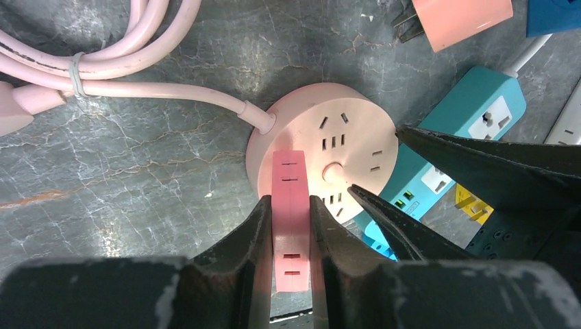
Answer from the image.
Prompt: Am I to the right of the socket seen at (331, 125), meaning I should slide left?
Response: no

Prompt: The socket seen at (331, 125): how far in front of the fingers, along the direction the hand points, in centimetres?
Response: 4.6 cm from the fingertips.

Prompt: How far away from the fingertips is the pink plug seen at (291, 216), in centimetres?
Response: I estimate 2.5 cm.

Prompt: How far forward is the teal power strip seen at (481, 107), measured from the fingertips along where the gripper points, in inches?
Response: 3.3 in along the approach axis.

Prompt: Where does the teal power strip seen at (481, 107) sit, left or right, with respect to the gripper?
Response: The answer is right.

